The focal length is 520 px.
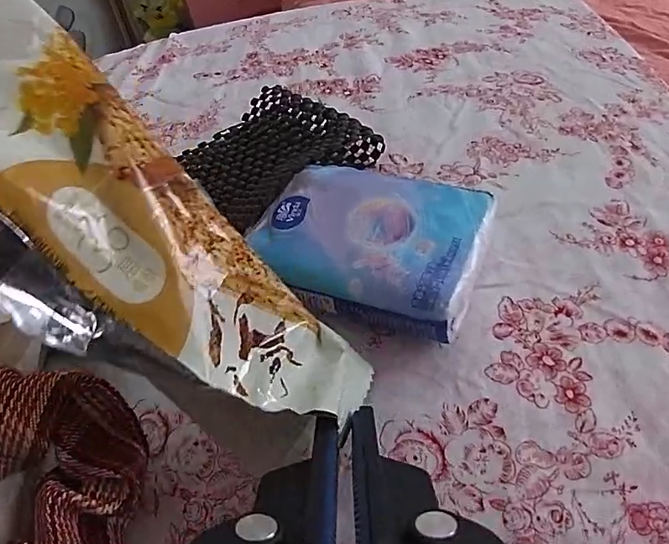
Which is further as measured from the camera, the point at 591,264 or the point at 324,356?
the point at 591,264

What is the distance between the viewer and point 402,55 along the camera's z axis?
0.936 ft

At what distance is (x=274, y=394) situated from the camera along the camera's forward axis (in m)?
0.097

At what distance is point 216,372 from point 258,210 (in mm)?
113

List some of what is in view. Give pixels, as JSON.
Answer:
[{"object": "snack wrapper", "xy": [95, 203]}]

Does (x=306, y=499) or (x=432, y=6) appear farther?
(x=432, y=6)

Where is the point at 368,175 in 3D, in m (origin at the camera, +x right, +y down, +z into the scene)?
(0.012, -0.033, 0.173)

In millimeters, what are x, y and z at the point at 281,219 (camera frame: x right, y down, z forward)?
(-17, -17, 168)

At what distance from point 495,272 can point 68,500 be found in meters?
0.142

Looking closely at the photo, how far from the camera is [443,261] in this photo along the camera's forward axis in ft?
0.472

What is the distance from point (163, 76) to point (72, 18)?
1837 millimetres

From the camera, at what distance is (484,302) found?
0.516 ft

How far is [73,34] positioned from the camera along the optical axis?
1.684m

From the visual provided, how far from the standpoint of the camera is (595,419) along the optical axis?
12.4cm

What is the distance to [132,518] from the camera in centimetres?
12.6

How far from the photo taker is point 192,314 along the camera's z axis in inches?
3.38

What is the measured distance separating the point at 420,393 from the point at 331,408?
4.7 cm

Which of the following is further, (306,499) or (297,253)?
(297,253)
